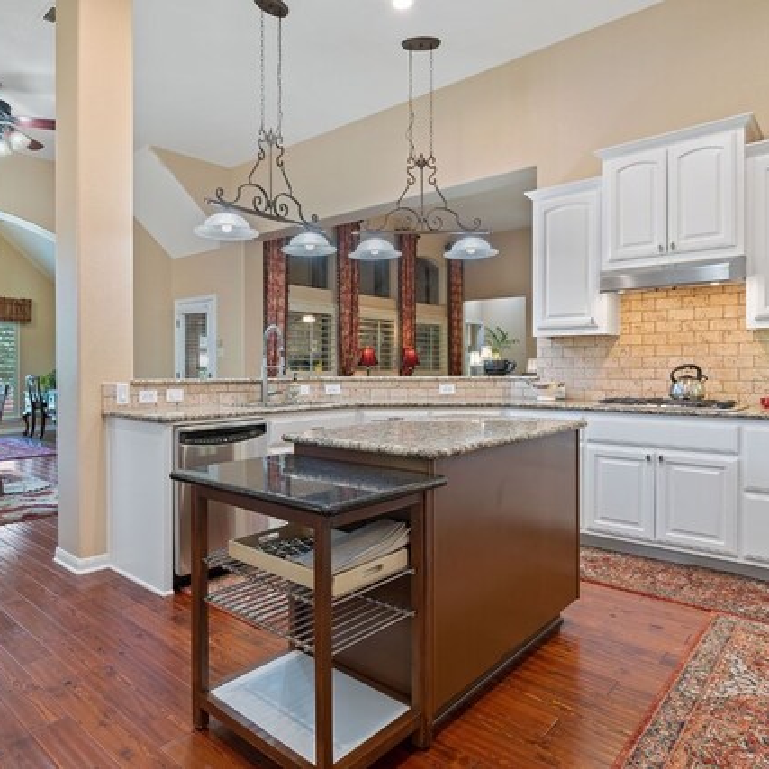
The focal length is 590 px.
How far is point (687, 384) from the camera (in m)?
3.760
